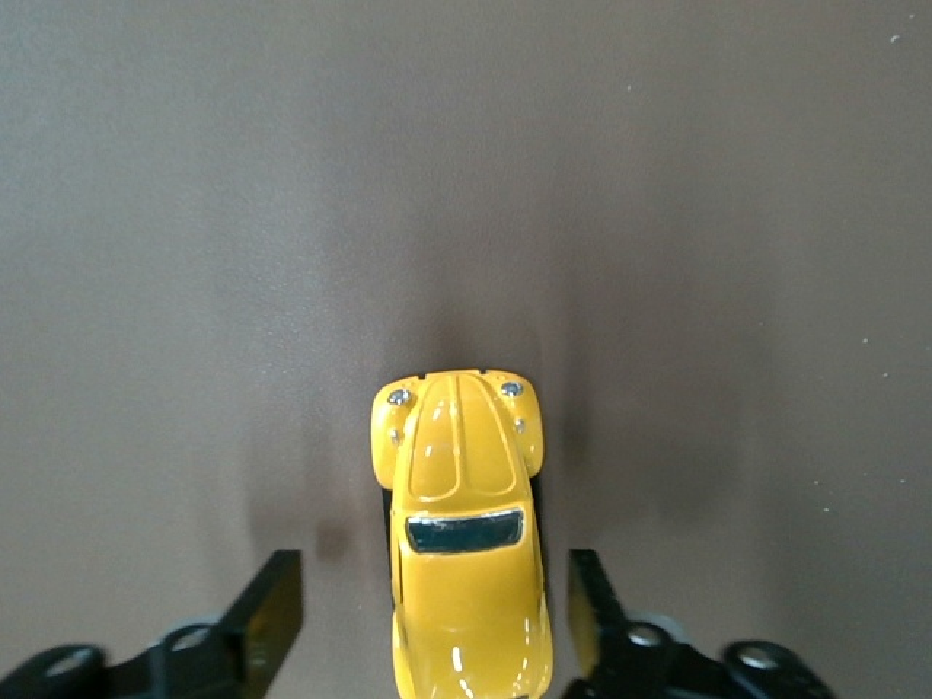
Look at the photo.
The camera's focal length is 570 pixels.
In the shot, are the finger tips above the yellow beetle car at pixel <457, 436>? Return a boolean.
false
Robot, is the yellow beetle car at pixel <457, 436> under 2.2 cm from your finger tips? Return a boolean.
false
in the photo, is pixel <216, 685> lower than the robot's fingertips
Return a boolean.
true
